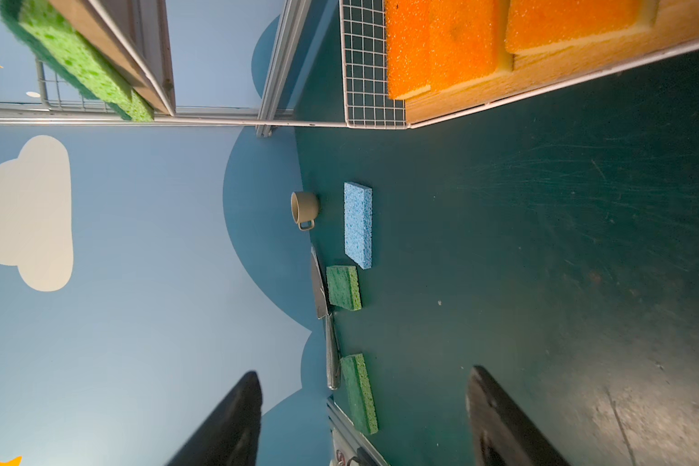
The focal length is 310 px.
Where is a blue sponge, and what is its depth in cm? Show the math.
Pixel: (356, 193)
Endpoints: (357, 184), (358, 264)
Size in the image = √((358 - 357)² + (264 - 184)²) = 80 px
True size ≈ 12.0 cm
Depth = focal length · true size / size in the image = 310 · 12.0 / 80 = 46.5 cm
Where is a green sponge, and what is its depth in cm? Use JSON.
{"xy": [344, 295], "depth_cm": 55.4}
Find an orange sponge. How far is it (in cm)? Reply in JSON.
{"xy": [578, 1], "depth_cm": 16.2}
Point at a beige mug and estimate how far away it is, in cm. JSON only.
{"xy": [305, 202], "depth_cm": 68.3}
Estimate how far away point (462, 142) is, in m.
0.29
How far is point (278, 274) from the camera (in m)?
0.81
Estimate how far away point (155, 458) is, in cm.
66.6
